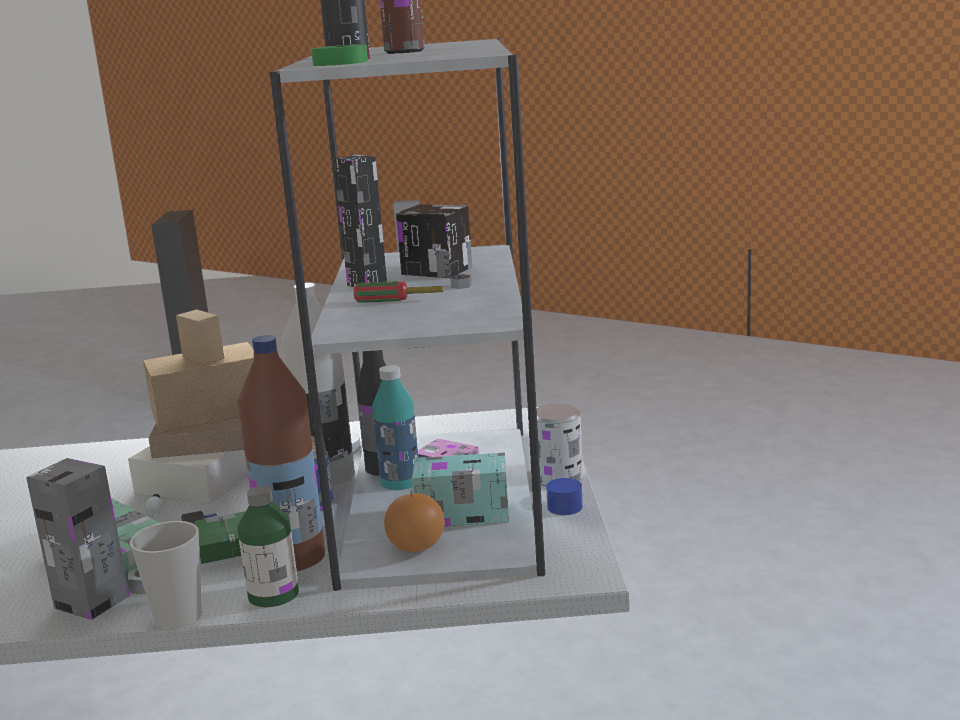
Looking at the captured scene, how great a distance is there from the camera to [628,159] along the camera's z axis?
14.712 ft

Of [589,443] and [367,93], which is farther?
[367,93]

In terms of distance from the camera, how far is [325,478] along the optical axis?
135.5cm

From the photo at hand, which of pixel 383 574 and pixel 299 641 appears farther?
pixel 299 641

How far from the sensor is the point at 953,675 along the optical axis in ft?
7.313

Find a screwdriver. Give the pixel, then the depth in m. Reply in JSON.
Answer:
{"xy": [388, 291], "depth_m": 1.454}

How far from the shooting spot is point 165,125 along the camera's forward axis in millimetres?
6041

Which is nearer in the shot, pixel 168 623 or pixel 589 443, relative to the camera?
pixel 168 623

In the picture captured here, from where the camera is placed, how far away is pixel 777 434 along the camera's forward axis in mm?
3452

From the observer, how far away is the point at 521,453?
175.1cm

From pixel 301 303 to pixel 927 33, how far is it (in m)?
3.139

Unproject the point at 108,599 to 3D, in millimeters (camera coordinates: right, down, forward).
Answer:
(-470, 303, 1394)

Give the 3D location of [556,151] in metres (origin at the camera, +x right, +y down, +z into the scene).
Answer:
(0.324, -0.883, 4.667)

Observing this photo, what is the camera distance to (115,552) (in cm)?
139.6

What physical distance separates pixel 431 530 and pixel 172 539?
326 millimetres

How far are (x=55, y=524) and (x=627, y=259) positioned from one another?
3523 mm

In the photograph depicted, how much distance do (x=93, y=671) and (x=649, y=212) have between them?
2880 mm

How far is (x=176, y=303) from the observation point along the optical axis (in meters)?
3.872
